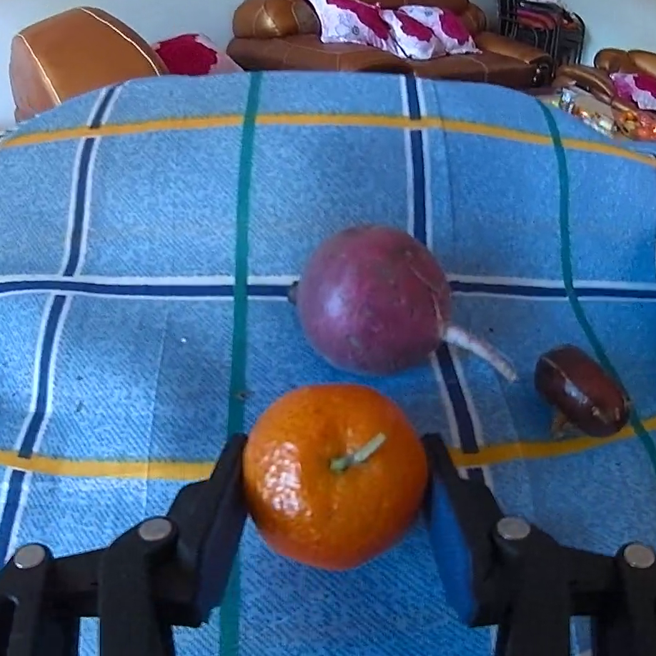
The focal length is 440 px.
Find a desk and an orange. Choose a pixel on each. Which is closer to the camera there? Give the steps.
Desk: pixel (60, 362), depth ≈ 14.5 cm
Orange: pixel (336, 484), depth ≈ 8.8 cm
Compare the depths: 8.8 < 14.5
Closer to the camera: orange
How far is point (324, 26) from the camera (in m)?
1.788
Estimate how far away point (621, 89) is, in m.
2.250
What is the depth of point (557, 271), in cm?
19.6
